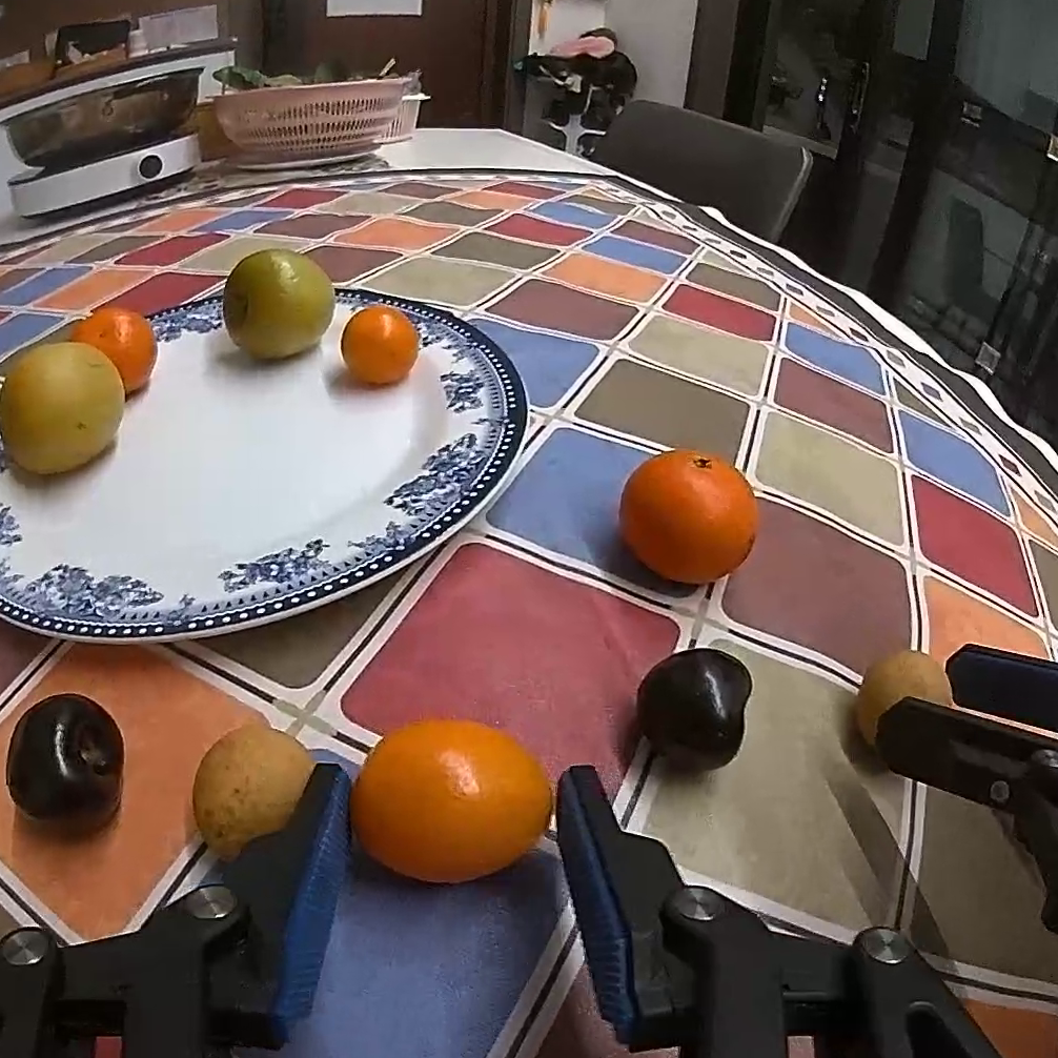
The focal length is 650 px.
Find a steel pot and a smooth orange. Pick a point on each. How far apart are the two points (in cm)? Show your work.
Steel pot: at (89, 124), depth ≈ 46.0 cm
Smooth orange: at (451, 798), depth ≈ 10.8 cm
Gap in the image plane ≈ 68.8 cm
Depth gap = 46.0 − 10.8 = 35.2 cm
Distance = √(gap in the image plane² + depth gap²) = √(68.8² + 35.2²) = 77.3 cm
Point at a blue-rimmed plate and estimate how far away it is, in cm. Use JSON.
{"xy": [252, 494], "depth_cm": 19.5}
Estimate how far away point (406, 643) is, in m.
0.163
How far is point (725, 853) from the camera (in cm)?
12.7
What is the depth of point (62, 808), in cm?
11.0
